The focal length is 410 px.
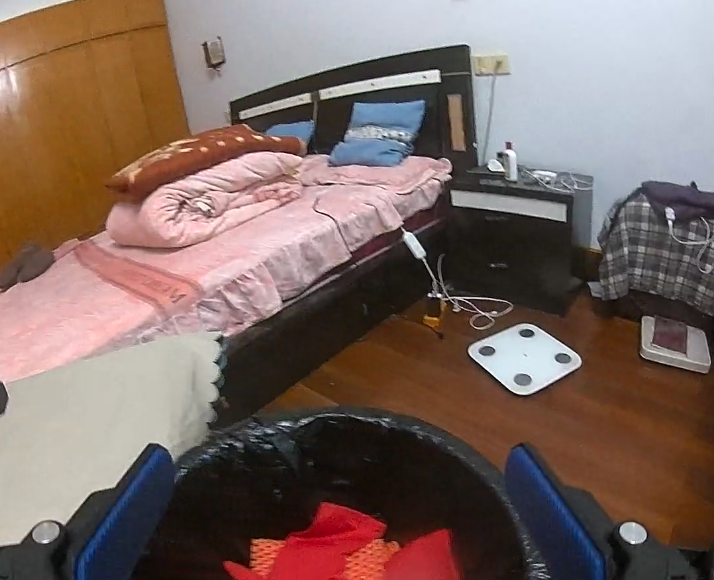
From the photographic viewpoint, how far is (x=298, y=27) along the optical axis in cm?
202.9

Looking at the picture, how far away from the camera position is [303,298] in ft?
4.032

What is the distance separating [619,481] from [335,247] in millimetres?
1047

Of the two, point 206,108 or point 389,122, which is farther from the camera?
point 206,108

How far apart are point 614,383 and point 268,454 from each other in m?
1.066

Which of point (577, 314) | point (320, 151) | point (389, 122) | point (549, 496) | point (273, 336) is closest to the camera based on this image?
point (549, 496)

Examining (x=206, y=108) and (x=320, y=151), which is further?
(x=206, y=108)

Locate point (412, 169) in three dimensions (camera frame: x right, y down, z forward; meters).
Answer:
(0.230, -0.497, 1.615)

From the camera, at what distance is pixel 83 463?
365 millimetres

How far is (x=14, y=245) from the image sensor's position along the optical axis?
2350mm

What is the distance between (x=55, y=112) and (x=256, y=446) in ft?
11.391

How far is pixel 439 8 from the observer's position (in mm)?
1476

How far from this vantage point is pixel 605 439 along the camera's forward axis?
32.87 inches

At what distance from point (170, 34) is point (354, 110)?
240.9cm

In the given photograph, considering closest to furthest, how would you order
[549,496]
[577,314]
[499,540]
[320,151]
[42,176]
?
[549,496]
[499,540]
[577,314]
[320,151]
[42,176]

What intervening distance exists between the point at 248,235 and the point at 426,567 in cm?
111.7

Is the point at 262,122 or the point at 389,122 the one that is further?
the point at 262,122

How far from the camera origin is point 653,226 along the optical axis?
1.049 m

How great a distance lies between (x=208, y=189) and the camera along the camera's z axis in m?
1.292

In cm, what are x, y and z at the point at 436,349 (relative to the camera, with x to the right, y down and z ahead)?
(26.1, 19.0, 129.9)

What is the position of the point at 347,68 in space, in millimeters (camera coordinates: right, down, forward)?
(-39, -1175, 1919)

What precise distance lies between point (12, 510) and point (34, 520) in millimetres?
53

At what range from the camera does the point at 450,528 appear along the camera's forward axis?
0.297 m
